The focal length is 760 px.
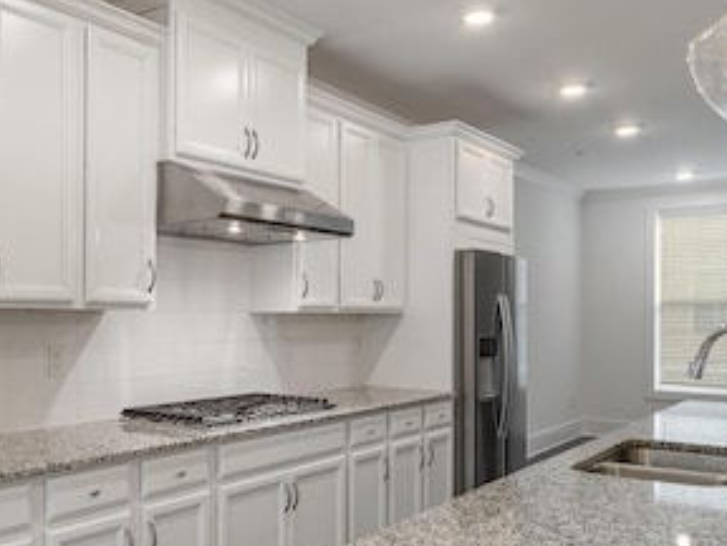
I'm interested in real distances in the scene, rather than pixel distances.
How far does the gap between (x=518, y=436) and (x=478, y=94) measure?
215 cm

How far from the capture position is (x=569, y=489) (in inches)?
78.4

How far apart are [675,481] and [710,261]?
20.5 feet

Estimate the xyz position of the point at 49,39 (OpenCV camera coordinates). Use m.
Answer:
(-1.07, -0.79, 2.51)

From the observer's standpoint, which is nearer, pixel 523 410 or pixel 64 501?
pixel 64 501

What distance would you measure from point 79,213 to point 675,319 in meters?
6.93

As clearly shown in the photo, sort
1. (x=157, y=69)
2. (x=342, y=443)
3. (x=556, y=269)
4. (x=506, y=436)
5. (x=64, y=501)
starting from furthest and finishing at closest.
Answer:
1. (x=556, y=269)
2. (x=506, y=436)
3. (x=342, y=443)
4. (x=157, y=69)
5. (x=64, y=501)

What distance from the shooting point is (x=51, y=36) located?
8.28ft

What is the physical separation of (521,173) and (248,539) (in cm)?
501

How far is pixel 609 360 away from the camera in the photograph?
329 inches

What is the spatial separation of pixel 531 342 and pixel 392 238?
3.13 meters

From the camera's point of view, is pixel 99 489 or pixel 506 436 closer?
pixel 99 489

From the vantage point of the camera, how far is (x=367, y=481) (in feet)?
12.2

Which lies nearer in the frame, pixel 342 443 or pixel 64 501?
pixel 64 501

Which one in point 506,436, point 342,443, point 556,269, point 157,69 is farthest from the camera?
point 556,269

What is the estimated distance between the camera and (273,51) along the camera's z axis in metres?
3.44

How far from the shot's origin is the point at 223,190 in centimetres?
291

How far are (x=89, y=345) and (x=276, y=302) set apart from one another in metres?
1.06

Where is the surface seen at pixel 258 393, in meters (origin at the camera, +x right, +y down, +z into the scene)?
(-0.56, 0.63, 3.90)

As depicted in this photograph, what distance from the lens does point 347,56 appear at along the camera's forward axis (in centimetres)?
410

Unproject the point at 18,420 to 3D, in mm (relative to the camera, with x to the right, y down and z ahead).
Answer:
(-1285, 550, 2679)

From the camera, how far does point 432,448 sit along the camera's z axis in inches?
168

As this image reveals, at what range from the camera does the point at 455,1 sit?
11.2ft
